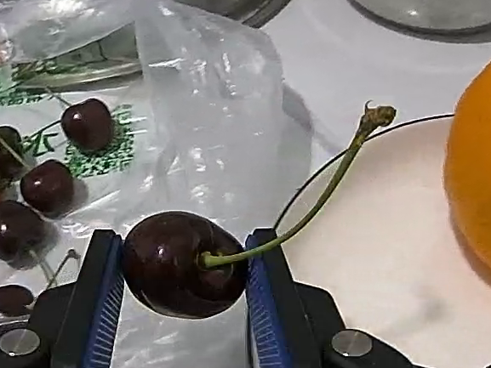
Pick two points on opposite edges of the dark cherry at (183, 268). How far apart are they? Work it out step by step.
True size ≈ 2.4 cm
Opposite edges: (177, 317), (191, 213)
Size in pixels = √((191 − 177)² + (317 − 213)²) = 105 px
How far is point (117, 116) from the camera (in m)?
0.299
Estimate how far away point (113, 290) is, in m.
0.104
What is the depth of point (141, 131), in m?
0.286
